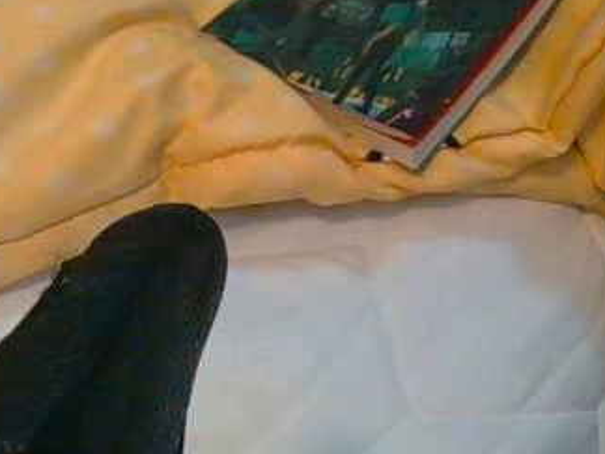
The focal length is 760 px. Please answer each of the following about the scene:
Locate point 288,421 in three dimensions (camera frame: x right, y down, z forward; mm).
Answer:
(-4, 71, 285)

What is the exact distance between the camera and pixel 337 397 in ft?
0.953

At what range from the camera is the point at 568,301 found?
32.0cm

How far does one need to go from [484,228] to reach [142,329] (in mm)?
271

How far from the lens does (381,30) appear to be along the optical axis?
349mm

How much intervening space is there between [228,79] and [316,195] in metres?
0.062

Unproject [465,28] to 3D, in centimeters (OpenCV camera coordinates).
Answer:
(7.3, -8.8, 33.0)

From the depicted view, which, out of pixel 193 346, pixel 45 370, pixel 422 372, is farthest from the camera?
pixel 422 372

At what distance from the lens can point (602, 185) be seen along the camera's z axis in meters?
0.331

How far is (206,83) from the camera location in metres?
0.323

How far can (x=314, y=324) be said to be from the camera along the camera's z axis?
307 mm

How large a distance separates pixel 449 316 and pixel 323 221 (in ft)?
0.226

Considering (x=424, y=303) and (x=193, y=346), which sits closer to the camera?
(x=193, y=346)

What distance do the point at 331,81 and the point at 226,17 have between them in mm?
68

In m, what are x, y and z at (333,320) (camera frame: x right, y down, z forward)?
(0.013, 0.038, 0.309)

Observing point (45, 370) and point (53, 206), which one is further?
point (53, 206)

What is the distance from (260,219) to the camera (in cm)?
33.8

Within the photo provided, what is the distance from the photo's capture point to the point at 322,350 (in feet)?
0.987

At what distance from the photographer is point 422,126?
12.08 inches

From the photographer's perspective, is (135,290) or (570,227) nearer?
(135,290)

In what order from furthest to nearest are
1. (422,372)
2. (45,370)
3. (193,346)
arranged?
(422,372) > (193,346) > (45,370)

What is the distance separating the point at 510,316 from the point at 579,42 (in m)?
0.125
